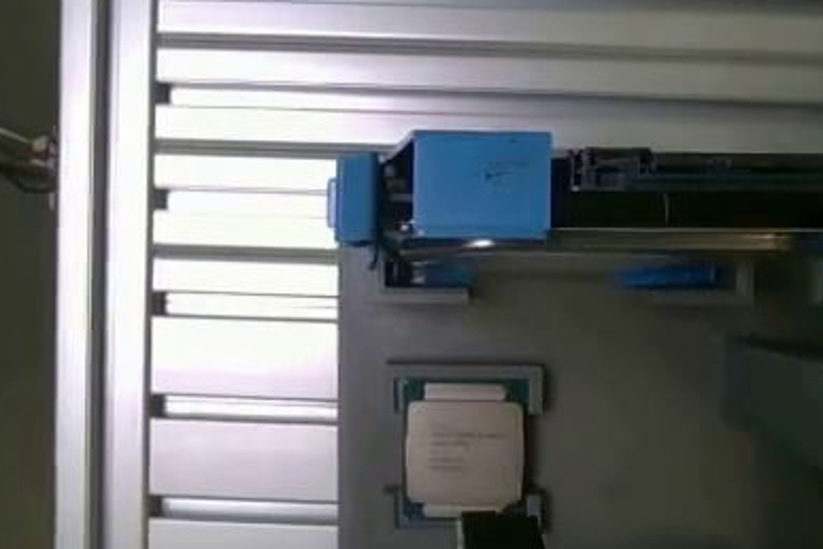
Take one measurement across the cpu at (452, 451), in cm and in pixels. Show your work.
Real size ≈ 4.3 cm
Edge pixels: (405, 451), (524, 451)
Size in pixels = 524 − 405 = 119 px
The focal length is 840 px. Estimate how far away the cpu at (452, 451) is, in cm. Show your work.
Distance = focal length × real size / size in pixels = 840 × 4.3 / 119 = 30.4 cm
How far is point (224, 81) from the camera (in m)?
0.316
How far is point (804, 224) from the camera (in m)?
0.160
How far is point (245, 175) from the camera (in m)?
0.317
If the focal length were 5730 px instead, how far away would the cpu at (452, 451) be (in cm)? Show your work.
Distance = focal length × real size / size in pixels = 5730 × 4.3 / 119 = 207.1 cm
